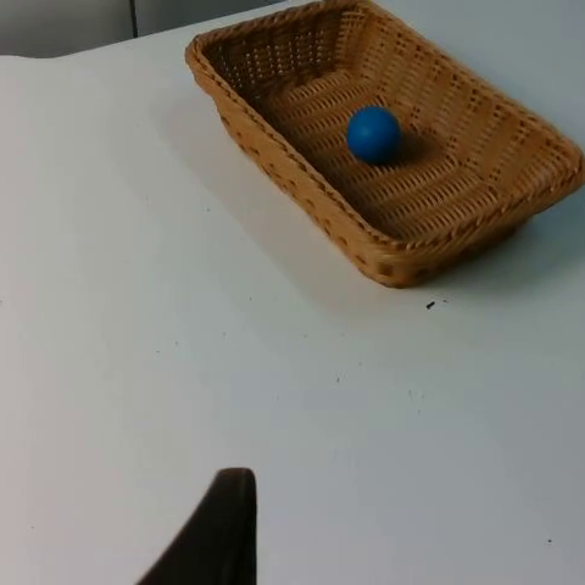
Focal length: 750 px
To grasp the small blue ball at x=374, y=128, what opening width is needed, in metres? ~0.042 m
